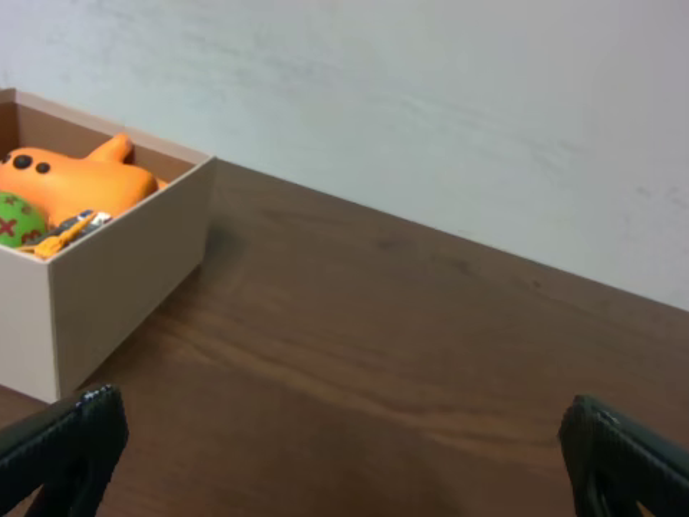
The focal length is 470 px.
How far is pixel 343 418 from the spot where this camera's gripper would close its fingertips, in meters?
0.228

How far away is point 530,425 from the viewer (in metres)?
0.352

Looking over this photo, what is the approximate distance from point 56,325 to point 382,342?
241mm

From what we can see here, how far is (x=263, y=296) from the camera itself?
15.74 inches

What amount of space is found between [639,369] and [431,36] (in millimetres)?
412

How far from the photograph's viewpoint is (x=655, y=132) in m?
0.527

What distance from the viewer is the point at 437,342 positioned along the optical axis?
41.0 cm

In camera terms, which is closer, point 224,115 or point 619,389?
point 619,389

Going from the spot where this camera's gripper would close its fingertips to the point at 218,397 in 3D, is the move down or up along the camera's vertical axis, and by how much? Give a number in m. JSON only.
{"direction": "down", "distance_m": 0.055}

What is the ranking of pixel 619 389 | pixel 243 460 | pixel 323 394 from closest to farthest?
pixel 243 460 < pixel 323 394 < pixel 619 389

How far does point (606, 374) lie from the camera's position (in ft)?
1.437

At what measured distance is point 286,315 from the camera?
15.18 inches

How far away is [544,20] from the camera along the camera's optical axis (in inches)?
19.47

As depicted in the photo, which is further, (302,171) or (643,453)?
(302,171)

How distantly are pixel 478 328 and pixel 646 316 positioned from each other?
0.269 m

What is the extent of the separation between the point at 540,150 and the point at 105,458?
0.570 m

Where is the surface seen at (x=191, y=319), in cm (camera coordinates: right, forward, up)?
(-11.6, 35.2, -4.6)

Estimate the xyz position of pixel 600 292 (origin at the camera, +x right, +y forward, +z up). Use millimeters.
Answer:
(326, 593, -43)

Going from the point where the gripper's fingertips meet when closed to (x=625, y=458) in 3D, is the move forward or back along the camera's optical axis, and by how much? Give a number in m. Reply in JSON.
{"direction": "back", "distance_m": 0.020}

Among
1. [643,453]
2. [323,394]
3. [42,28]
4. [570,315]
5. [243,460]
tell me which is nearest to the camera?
[643,453]

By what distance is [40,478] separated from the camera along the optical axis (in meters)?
0.072

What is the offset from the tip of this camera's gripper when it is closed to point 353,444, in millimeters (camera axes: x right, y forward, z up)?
(7, 201, -84)

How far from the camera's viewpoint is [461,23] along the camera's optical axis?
509 millimetres

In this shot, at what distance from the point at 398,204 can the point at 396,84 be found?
152mm

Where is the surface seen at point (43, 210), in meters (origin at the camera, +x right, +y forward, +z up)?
(-0.218, 0.333, 0.035)

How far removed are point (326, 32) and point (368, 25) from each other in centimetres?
4.9

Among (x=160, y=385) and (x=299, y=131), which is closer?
(x=160, y=385)
